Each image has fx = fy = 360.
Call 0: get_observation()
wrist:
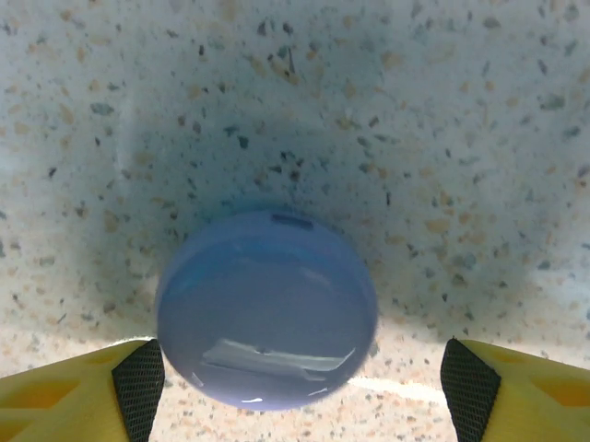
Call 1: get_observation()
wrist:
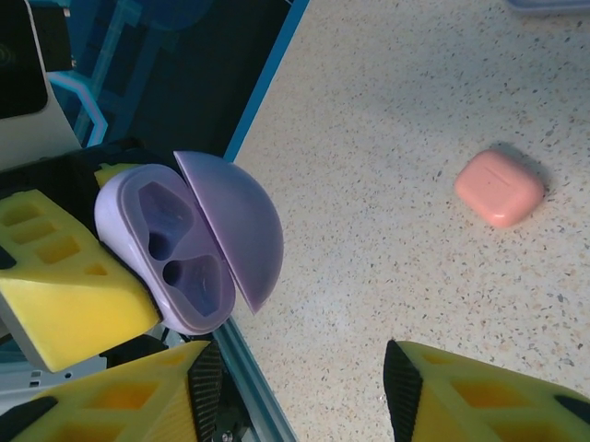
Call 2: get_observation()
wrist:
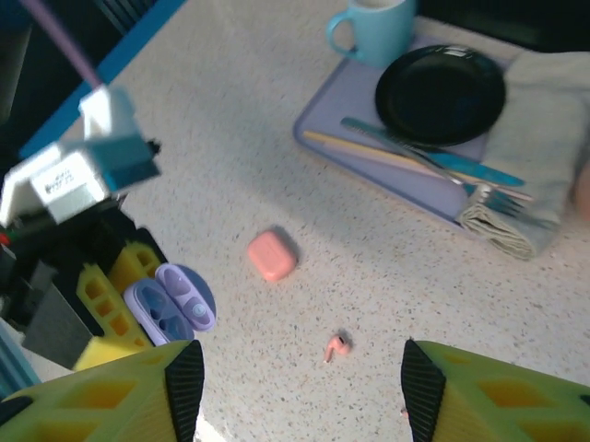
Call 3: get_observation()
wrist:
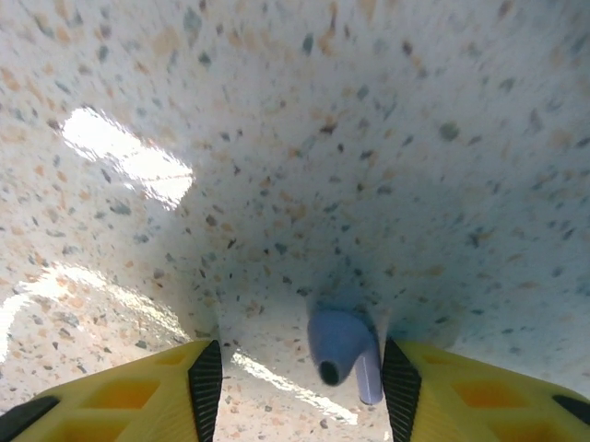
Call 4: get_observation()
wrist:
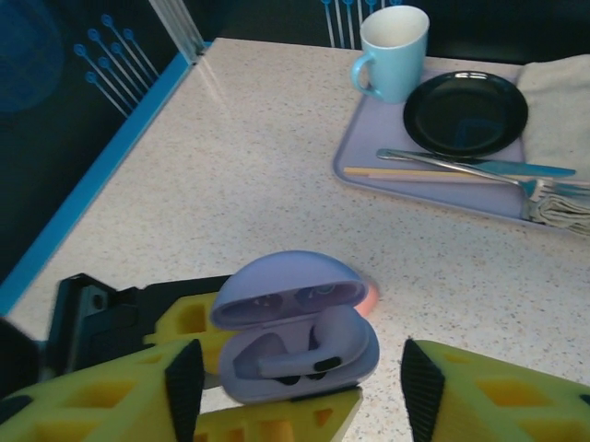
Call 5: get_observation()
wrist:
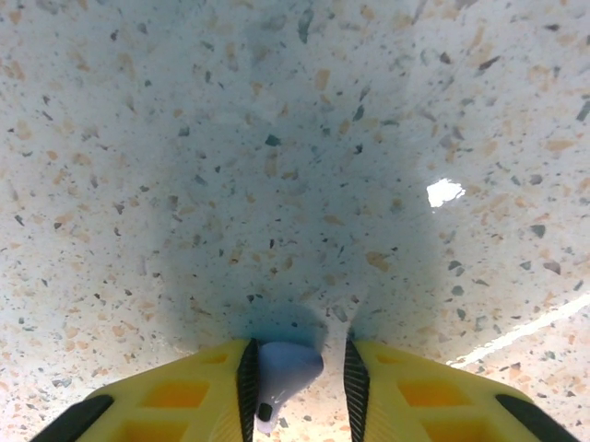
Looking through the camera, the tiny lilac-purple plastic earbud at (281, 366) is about 8.2 centimetres away.
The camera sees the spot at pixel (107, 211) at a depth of 8.0 centimetres.
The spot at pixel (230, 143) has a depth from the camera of 7.2 centimetres.
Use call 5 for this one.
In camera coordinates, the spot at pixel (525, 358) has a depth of 8.7 centimetres.
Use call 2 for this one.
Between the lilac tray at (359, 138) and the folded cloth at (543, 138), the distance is 19.9 centimetres.
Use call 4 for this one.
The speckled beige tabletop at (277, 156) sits 53.9 centimetres from the camera.
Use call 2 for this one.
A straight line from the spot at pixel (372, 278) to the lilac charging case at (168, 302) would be 24.9 centimetres long.
